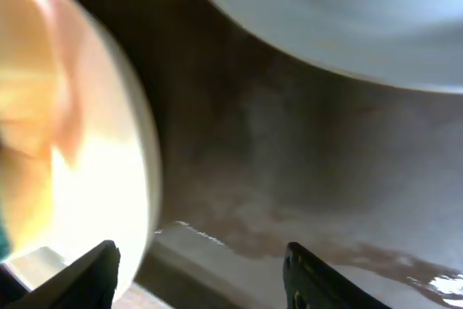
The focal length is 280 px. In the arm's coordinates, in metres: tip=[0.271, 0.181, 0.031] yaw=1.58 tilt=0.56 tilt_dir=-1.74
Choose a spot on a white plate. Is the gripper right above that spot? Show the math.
White plate: at (399, 43)
Where the gripper would land: (245, 205)
Gap right in the picture ≈ 0.045 m
Gap up in the picture ≈ 0.068 m
Picture right, in the arm's axes = (cos(yaw), sin(yaw)) = (cos(1.58), sin(1.58)) = (-0.009, 1.000)
Picture up, in the arm's axes = (-sin(yaw), cos(yaw)) = (-1.000, -0.009)
Move = gap right × picture right + gap up × picture up = 0.045 × (-0.009, 1.000) + 0.068 × (-1.000, -0.009) = (-0.068, 0.044) m
Goal = tip + move = (0.271, 0.181) + (-0.068, 0.044) = (0.203, 0.225) m
Length of the move = √((-0.068)² + 0.044²) = 0.081 m
Lined up (within 0.02 m)? 0.081 ≥ 0.02, so no
